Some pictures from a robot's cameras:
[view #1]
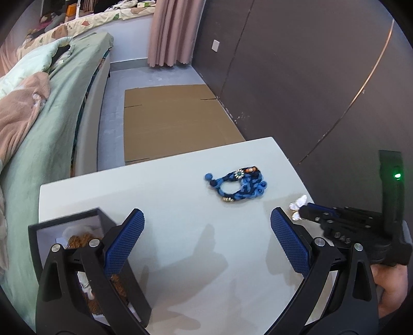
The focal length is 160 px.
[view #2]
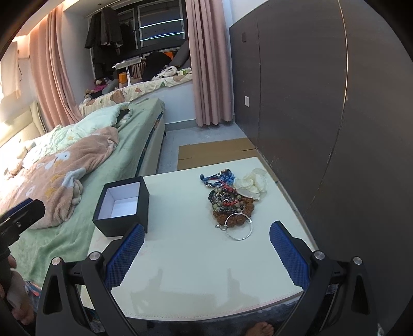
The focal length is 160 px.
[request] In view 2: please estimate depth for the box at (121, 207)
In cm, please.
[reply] 34cm or so.
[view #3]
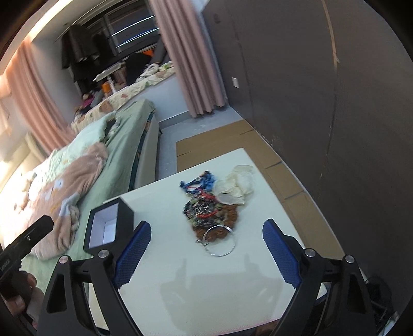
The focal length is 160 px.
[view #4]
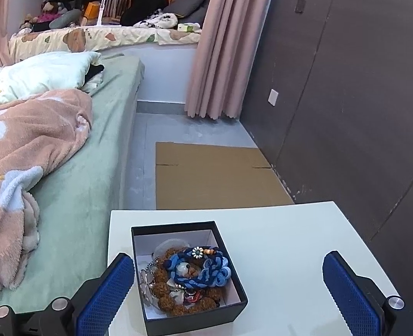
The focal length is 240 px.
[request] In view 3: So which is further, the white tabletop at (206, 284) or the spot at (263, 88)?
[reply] The spot at (263, 88), it's more distant.
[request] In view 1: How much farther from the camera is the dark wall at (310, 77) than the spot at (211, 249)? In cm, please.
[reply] Close to 29cm.
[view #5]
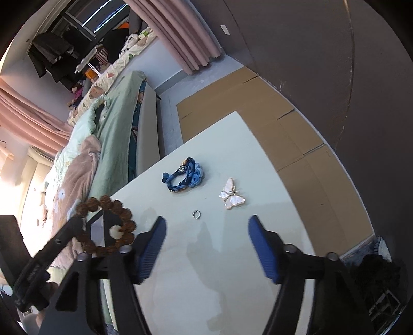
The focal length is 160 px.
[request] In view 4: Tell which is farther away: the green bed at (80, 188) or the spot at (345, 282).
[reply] The more distant is the green bed at (80, 188).
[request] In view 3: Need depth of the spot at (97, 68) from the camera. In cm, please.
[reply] Close to 159cm.
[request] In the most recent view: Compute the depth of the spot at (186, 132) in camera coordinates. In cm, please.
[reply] The camera is 104cm from the spot at (186, 132).
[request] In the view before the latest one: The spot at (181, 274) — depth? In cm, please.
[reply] It's roughly 25cm from the lens.
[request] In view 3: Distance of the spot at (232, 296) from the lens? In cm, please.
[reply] Roughly 18cm from the viewpoint.
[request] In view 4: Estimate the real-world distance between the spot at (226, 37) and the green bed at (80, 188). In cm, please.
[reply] Best guess: 142cm.
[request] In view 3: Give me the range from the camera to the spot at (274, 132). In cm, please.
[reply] 90cm.
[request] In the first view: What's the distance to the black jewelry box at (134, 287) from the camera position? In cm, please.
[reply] Its depth is about 11cm.
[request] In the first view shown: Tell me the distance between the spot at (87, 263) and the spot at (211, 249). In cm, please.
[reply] Around 15cm.
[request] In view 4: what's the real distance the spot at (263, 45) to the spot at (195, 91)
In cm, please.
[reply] I'd say 60cm.
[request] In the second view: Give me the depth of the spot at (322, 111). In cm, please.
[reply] I'd say 49cm.
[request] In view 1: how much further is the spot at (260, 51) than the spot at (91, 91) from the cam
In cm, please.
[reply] Just about 9cm.
